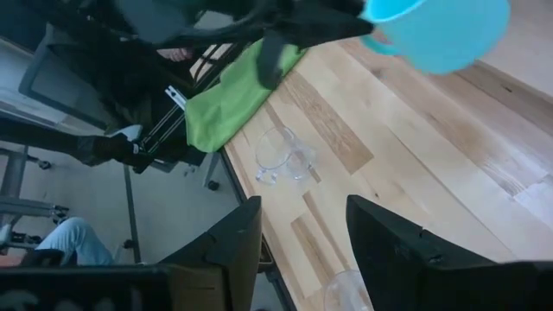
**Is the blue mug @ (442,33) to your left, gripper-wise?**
No.

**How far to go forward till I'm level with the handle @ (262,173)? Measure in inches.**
About 15.5 inches.

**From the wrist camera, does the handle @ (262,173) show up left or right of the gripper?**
Left.

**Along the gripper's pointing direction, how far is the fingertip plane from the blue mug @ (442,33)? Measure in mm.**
About 140 millimeters.

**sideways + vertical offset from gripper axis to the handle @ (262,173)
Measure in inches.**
1.5 inches to the left, then 6.3 inches down.

